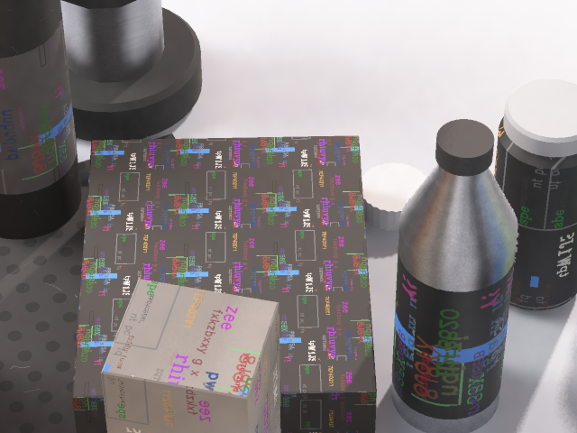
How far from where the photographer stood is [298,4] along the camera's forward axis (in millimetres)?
1421

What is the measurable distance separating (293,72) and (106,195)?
9.07 inches

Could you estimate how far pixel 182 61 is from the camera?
4.331 feet

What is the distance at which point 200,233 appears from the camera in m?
1.163

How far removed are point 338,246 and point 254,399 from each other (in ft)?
0.800

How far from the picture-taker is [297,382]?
1.079 m

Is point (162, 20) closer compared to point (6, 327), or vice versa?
point (6, 327)

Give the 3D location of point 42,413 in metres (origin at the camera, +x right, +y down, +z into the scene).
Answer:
(-0.144, 0.116, 1.147)

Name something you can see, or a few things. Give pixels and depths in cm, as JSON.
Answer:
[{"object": "box", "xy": [239, 245], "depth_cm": 115.5}, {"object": "bottle", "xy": [453, 288], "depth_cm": 104.7}]

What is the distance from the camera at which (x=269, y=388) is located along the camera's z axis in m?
0.960

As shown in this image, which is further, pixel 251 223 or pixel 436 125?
pixel 436 125

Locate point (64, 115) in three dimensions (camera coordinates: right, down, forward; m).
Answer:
(-0.138, -0.063, 1.207)

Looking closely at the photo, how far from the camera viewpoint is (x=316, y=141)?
1.220 meters

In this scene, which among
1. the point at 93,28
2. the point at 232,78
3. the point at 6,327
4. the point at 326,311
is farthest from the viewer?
the point at 232,78

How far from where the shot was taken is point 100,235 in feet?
3.811

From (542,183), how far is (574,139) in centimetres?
3.5

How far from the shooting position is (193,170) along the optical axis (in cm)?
120.1

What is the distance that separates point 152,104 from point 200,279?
0.198m
